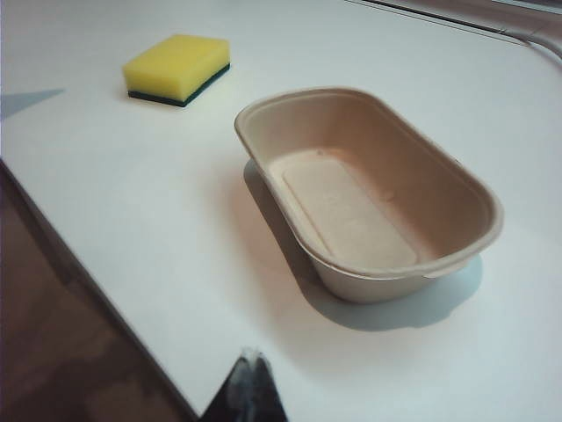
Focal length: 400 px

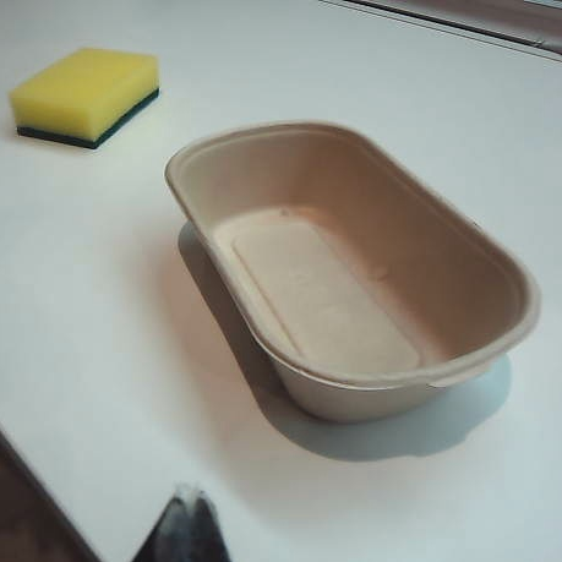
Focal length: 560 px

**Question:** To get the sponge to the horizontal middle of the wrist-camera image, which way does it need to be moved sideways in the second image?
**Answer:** right

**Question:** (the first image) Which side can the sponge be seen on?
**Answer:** left

